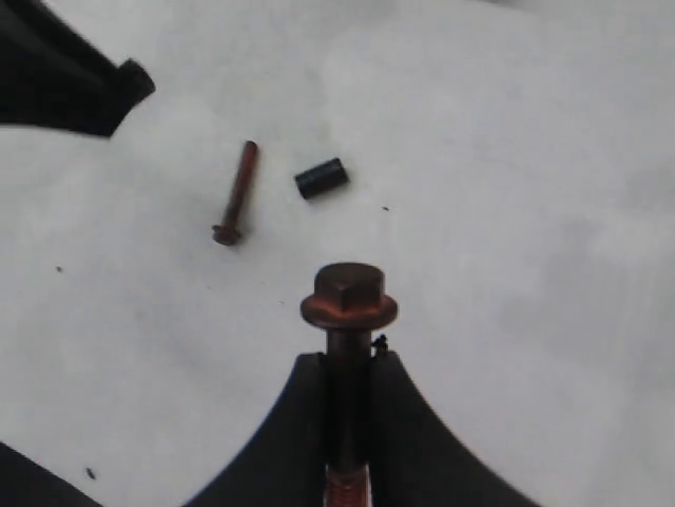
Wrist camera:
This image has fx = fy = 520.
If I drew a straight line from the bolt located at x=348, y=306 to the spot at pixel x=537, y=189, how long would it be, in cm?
27.7cm

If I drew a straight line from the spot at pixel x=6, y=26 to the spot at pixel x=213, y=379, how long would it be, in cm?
25.0cm

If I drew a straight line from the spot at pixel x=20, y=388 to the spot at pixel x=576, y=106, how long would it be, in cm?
42.3cm

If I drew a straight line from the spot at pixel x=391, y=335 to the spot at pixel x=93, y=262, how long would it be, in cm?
21.5cm

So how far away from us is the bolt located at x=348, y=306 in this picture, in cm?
10.0cm

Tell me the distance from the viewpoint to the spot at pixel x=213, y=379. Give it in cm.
34.0cm

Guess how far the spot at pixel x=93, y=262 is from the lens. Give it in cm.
36.9cm

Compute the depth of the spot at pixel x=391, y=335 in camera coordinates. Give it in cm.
33.2cm

